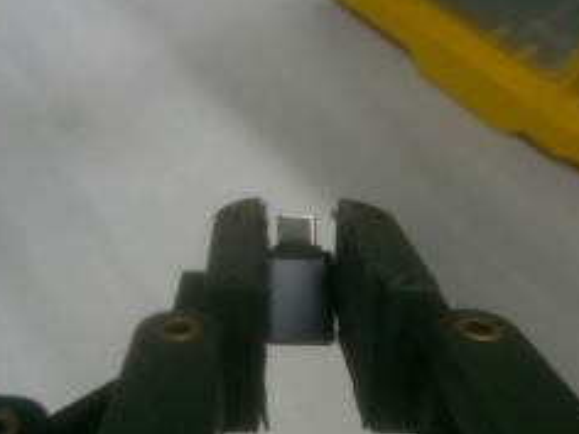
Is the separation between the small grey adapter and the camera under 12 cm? yes
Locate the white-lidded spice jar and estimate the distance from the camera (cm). not in view
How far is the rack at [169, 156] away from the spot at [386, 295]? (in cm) no rack visible
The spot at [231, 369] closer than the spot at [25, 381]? yes
